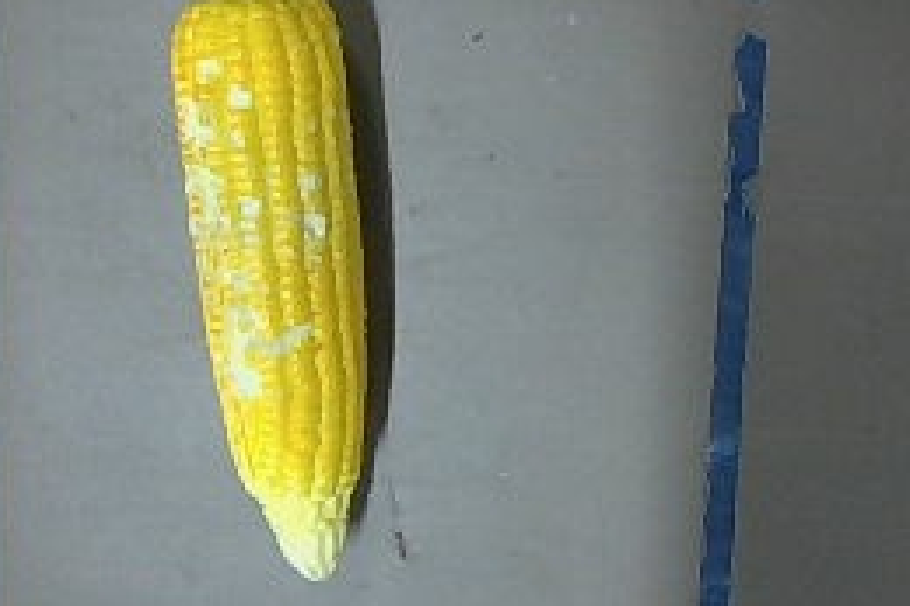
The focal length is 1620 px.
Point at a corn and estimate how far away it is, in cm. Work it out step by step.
Location: (264, 117)
Edge pixels: (200, 290), (360, 274)
Apparent span = √((360 - 200)² + (290 - 274)²) = 161 px
Real span ≈ 4.6 cm
Depth = focal length × real span / apparent span = 1620 × 4.6 / 161 = 46.3 cm
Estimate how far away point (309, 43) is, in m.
0.462
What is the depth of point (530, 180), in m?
0.505
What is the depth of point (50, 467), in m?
0.521
